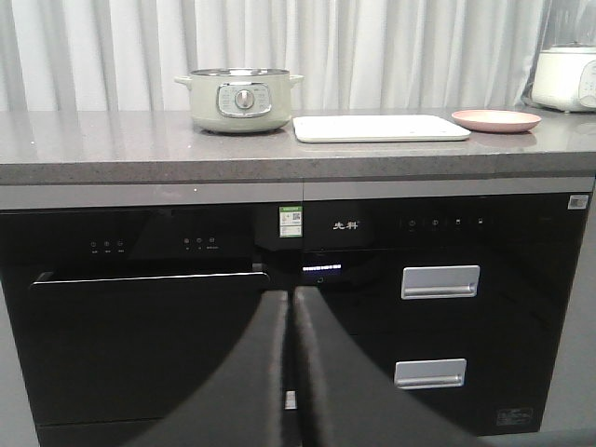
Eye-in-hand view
[INFO] the spot at (23, 84) camera range (mm): 1410
[INFO] real distance the spot at (312, 332) to the spot at (90, 37) (mm): 1497
[INFO] direct distance the spot at (23, 84)–the spot at (410, 167) (mm): 1199
[INFO] the spot at (505, 423) z-depth (mm): 1140
[INFO] shallower of the spot at (21, 345) and the spot at (383, 388): spot at (383, 388)
[INFO] the spot at (312, 332) compared to the spot at (410, 167), nearer: spot at (312, 332)
[INFO] viewer distance to the spot at (90, 37) (mm): 1370
